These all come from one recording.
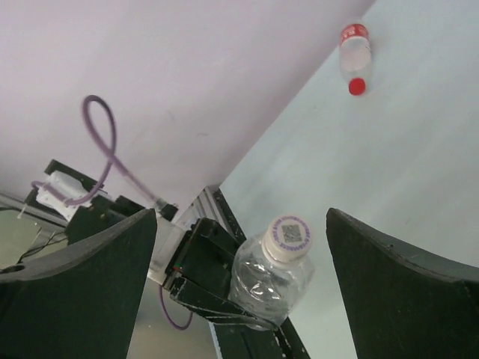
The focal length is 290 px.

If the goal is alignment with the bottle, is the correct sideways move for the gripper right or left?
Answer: right
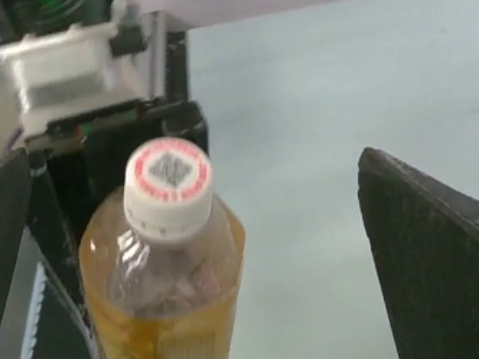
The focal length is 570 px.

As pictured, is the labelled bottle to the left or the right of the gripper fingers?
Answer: left
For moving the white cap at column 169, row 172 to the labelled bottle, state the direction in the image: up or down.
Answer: down
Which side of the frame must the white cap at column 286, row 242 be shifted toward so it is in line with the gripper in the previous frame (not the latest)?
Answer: left
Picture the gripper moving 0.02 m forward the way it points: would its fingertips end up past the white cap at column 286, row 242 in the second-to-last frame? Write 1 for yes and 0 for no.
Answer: 1
